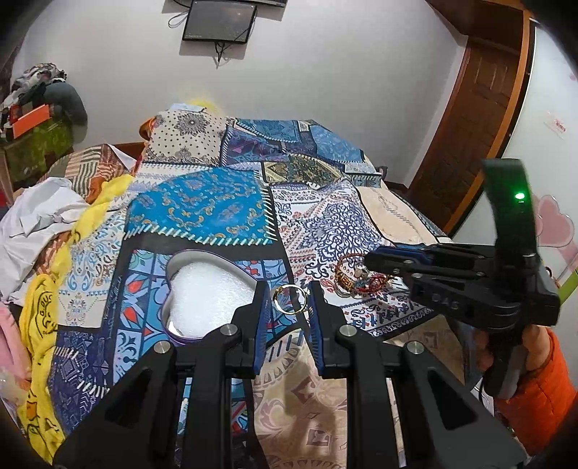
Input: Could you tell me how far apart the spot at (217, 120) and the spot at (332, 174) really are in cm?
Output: 40.1 centimetres.
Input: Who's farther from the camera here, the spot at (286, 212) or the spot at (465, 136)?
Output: The spot at (465, 136).
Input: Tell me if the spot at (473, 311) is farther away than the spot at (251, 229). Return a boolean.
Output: False
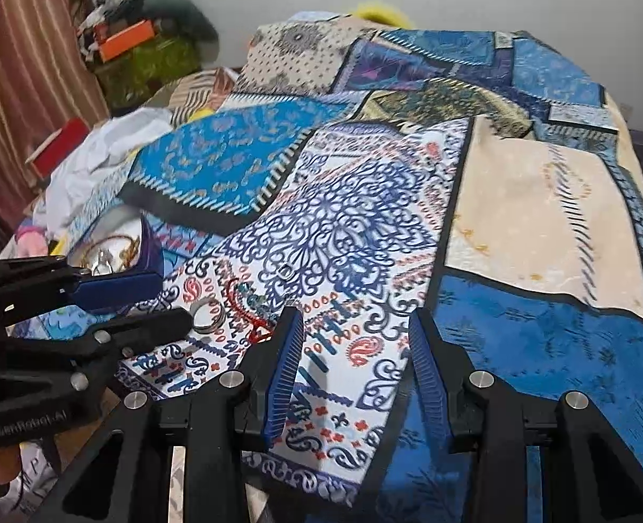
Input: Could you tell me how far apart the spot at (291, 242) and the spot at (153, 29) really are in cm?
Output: 163.5 centimetres.
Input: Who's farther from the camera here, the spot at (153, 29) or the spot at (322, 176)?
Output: The spot at (153, 29).
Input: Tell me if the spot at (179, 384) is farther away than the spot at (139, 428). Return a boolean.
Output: True
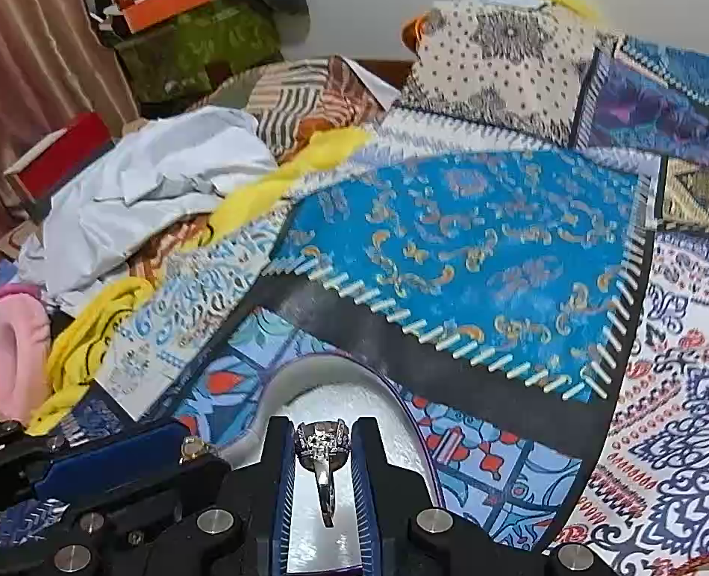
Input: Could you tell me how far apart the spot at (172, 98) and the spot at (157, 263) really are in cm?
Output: 114.9 centimetres.
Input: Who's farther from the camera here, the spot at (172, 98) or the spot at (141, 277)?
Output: The spot at (172, 98).
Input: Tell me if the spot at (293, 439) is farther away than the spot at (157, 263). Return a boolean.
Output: False
